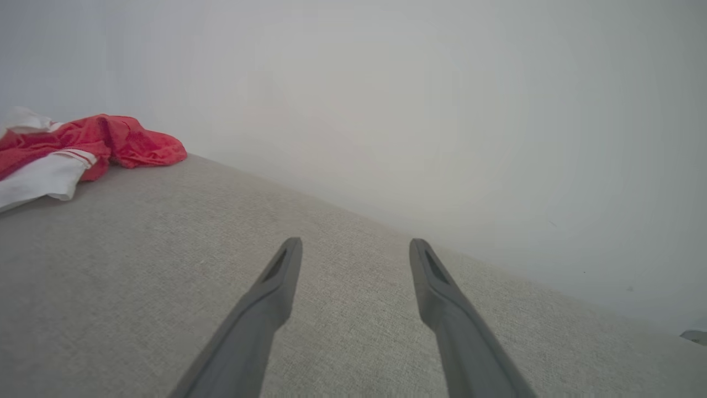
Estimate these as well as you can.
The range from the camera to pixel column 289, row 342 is 18.0 cm.
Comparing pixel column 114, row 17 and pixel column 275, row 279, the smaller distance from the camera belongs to pixel column 275, row 279.
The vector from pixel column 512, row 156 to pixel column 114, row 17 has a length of 91.8 cm.
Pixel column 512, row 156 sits 40.3 cm from the camera.
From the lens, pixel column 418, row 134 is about 44.3 cm away.
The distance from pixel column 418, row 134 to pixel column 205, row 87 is 46.7 cm.
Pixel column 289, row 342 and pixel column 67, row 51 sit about 92.0 cm from each other.
